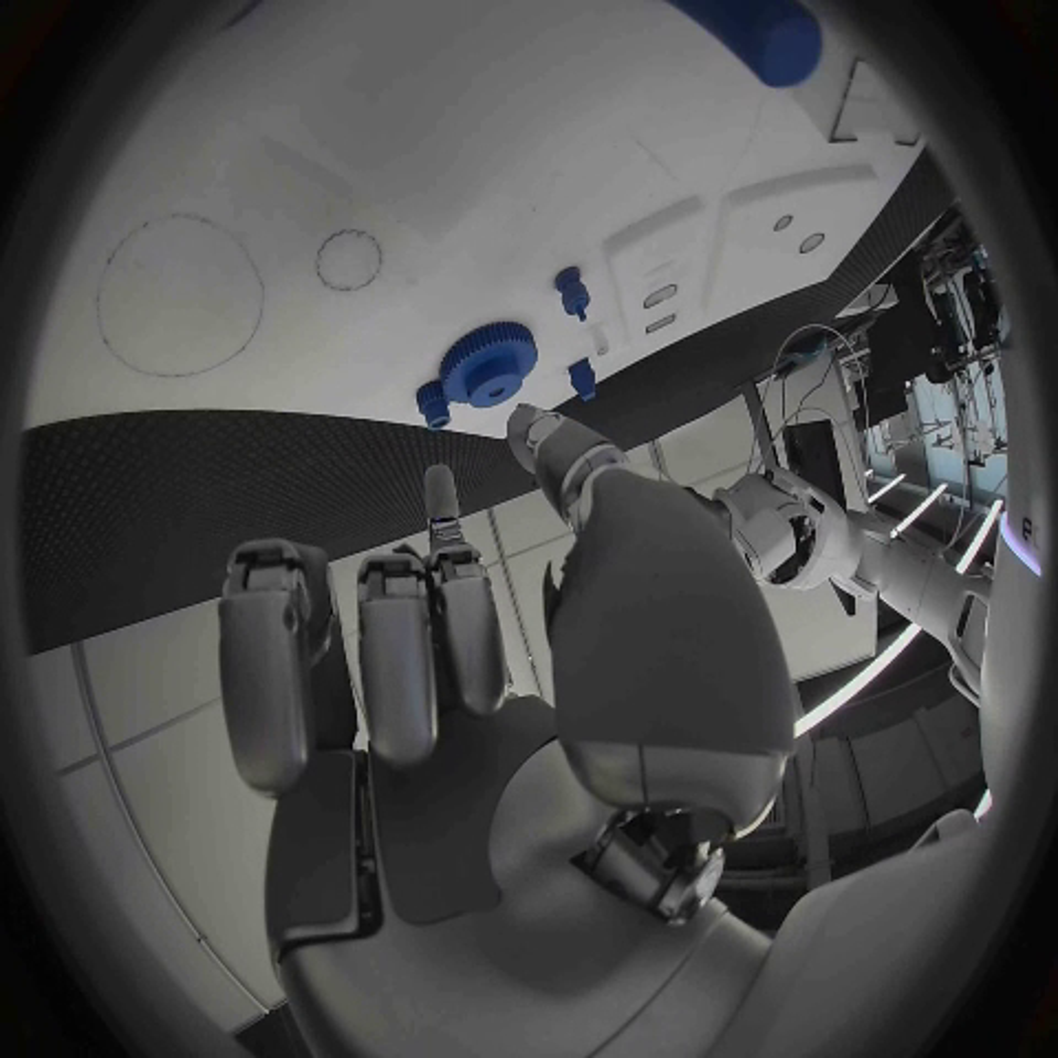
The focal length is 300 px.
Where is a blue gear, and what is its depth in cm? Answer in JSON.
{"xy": [486, 364], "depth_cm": 16.0}
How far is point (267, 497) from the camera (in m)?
0.210
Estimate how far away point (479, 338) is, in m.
0.148
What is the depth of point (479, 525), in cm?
143.3
